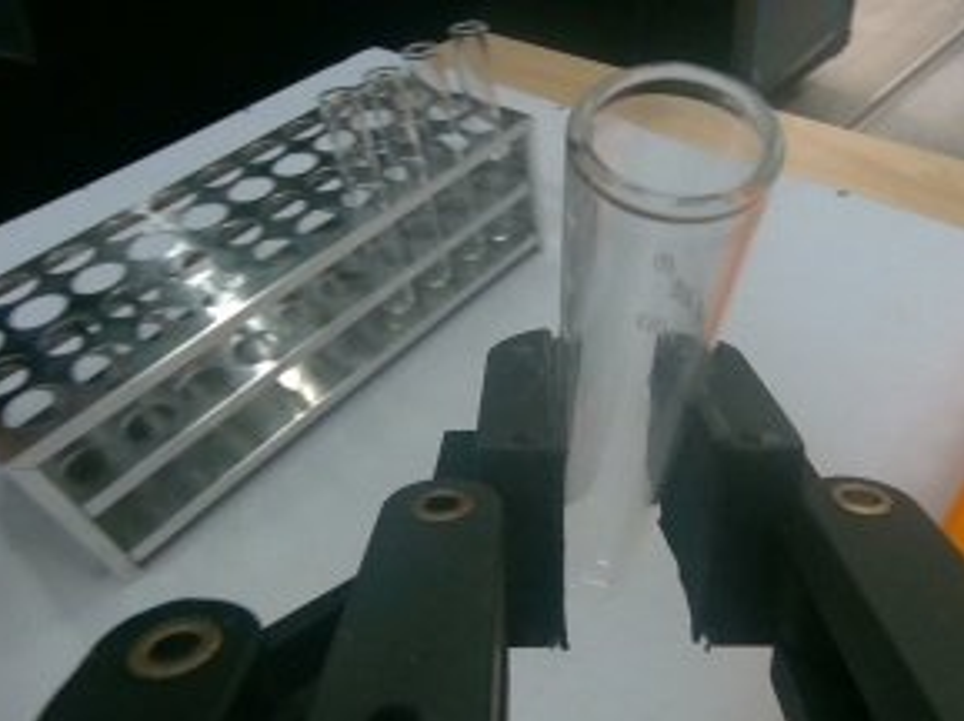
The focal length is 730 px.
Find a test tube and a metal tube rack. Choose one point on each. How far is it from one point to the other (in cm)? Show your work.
Test tube: pixel (672, 128), depth ≈ 6.9 cm
Metal tube rack: pixel (138, 362), depth ≈ 23.8 cm
Gap across the image ≈ 14.9 cm
Depth gap = 23.8 - 6.9 = 16.9 cm
Straight-line distance = √(gap across the image² + depth gap²) = √(14.9² + 16.9²) = 22.5 cm
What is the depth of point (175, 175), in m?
0.467
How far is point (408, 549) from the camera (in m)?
0.066
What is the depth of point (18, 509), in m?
0.293
